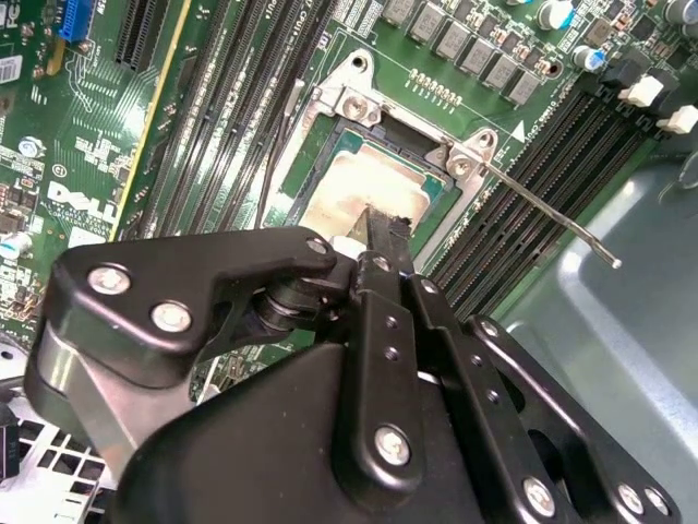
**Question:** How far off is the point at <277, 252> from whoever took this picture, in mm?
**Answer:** 102 millimetres

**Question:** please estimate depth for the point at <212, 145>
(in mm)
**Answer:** 159 millimetres

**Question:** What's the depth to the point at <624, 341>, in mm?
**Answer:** 155 millimetres

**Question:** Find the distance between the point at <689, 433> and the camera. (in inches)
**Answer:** 4.9 inches

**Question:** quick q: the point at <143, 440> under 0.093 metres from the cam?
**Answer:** yep

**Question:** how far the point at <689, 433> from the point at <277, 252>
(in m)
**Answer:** 0.129 metres

